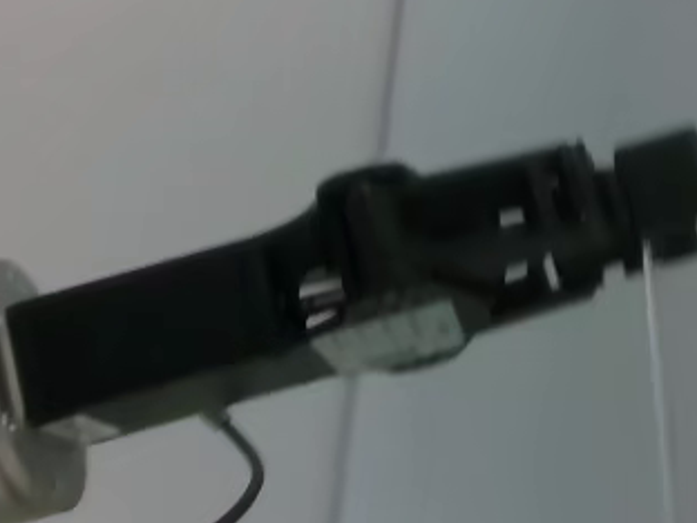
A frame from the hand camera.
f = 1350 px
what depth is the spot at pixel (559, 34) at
Roughly 32.0 inches.
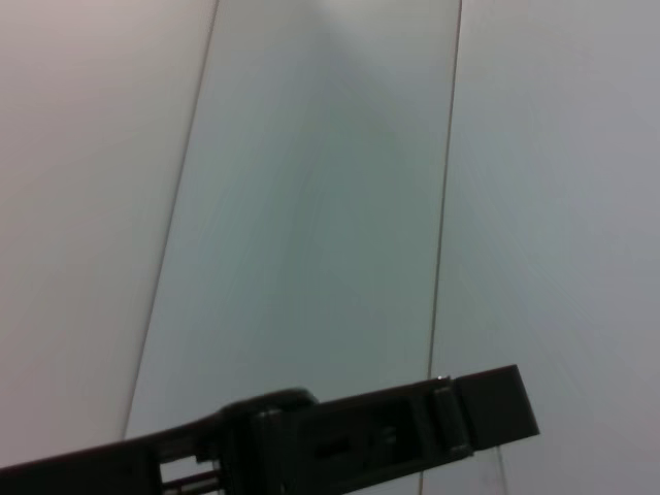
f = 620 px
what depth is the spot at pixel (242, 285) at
Roughly 27.9 inches.
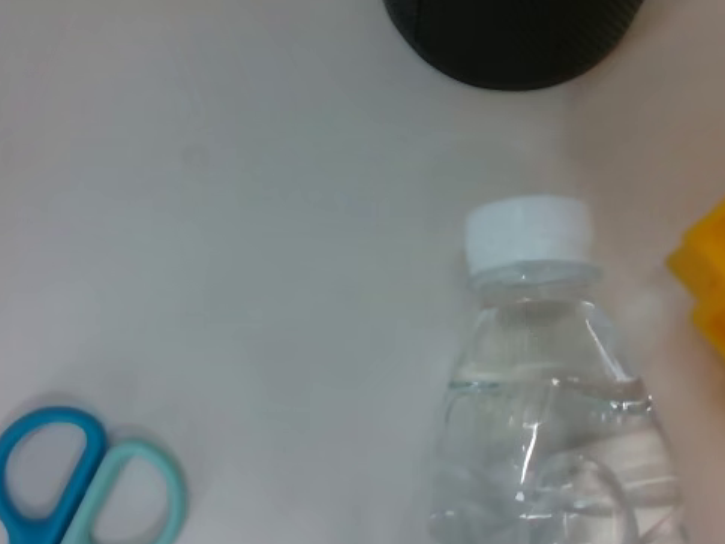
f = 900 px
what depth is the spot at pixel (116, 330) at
Roughly 9.9 inches.
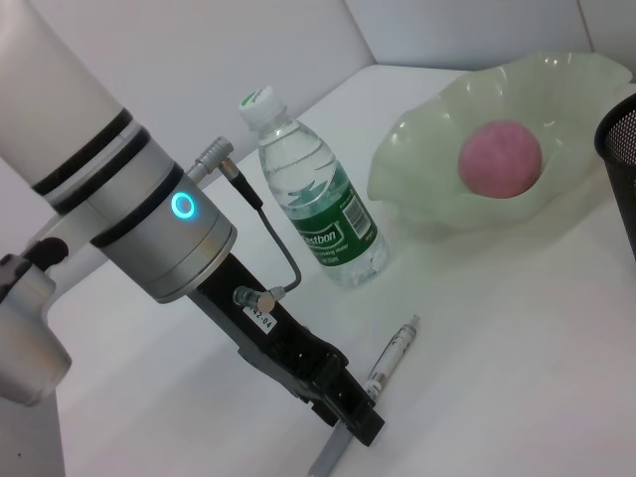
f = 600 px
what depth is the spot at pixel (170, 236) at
Roughly 11.1 inches.
